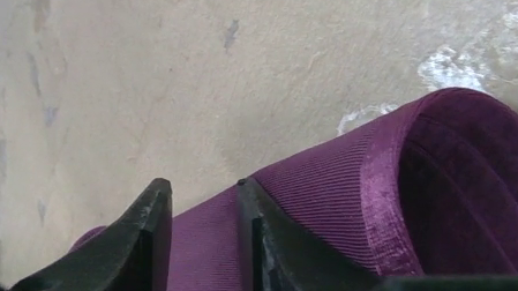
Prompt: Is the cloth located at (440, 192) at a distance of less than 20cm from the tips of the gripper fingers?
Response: Yes

